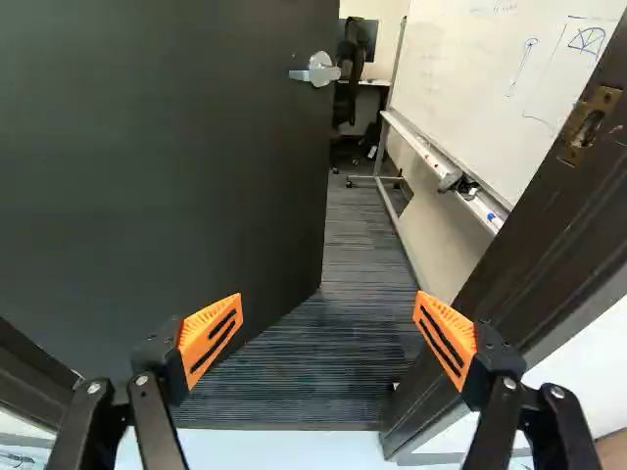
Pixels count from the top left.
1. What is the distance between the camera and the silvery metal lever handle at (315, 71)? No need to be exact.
Depth: 0.57 metres.
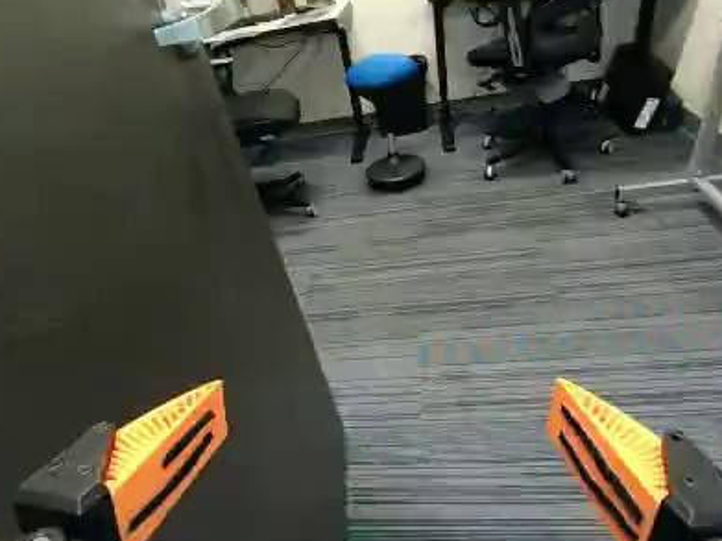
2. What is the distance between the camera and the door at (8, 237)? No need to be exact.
Depth: 0.23 metres.
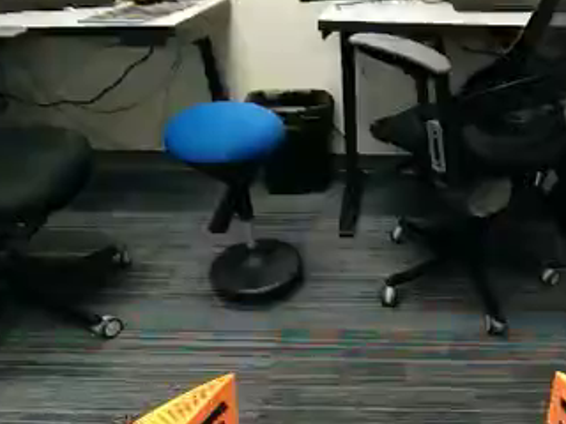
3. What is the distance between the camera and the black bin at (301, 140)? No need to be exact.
Depth: 1.95 metres.
